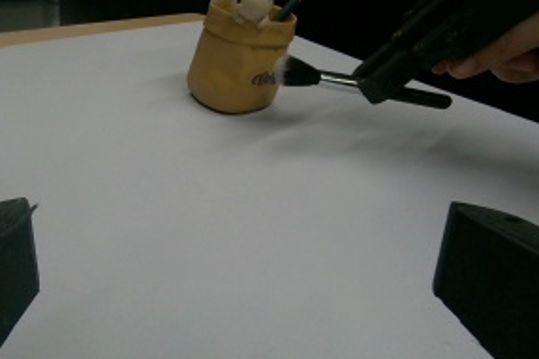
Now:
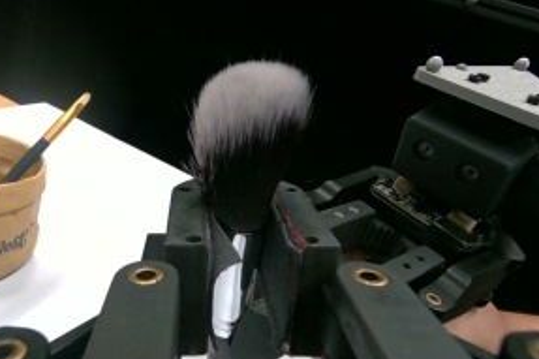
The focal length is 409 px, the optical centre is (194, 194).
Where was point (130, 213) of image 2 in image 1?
hidden
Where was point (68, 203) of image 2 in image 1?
hidden
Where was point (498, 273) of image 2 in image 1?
moved
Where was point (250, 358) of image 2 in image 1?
moved
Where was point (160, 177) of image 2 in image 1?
hidden
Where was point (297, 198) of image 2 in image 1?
moved
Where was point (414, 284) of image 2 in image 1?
out of view
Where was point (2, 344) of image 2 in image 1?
on the gripper
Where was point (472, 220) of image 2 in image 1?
out of view
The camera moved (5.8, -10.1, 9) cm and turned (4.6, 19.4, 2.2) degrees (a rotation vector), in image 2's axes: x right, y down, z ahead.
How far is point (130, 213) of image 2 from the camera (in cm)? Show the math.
Match in image 1: hidden, so can't triangulate
Depth by eye ~ 39.1 cm
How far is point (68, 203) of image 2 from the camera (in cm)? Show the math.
Match in image 1: hidden, so can't triangulate
Depth by eye ~ 37.5 cm
